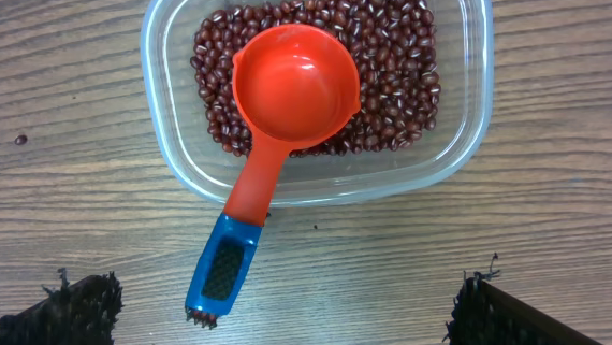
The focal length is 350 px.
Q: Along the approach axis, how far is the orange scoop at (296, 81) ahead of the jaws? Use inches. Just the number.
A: 4.4
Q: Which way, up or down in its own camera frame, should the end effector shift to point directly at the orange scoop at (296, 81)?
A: up
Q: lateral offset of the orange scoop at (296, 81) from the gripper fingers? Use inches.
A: right by 0.1
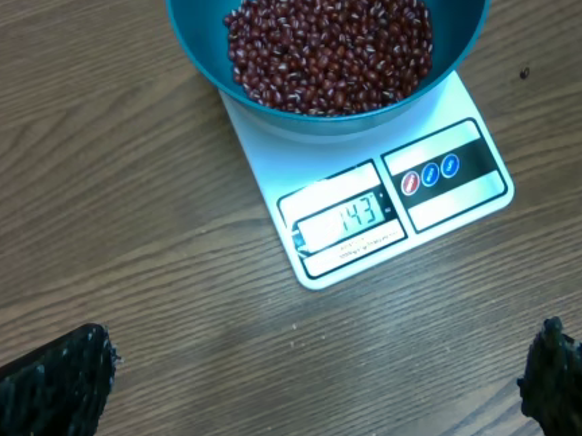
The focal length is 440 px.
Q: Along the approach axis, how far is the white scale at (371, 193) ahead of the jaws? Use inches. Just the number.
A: 7.2
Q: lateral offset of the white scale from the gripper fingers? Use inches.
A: right by 1.1
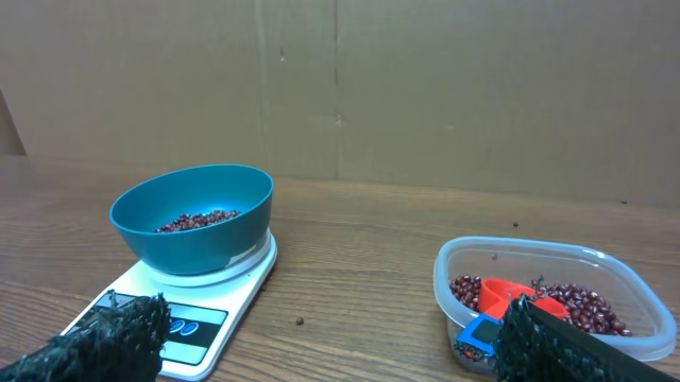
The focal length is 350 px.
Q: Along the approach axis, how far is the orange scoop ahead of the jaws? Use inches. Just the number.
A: 6.6
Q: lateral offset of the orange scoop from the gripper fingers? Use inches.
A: right by 5.7
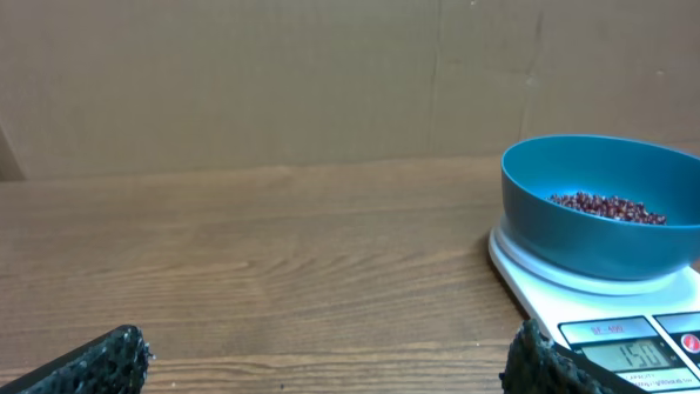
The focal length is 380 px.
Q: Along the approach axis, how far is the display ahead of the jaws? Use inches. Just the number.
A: 4.8
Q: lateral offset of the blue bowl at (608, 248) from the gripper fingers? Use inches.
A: right by 7.7
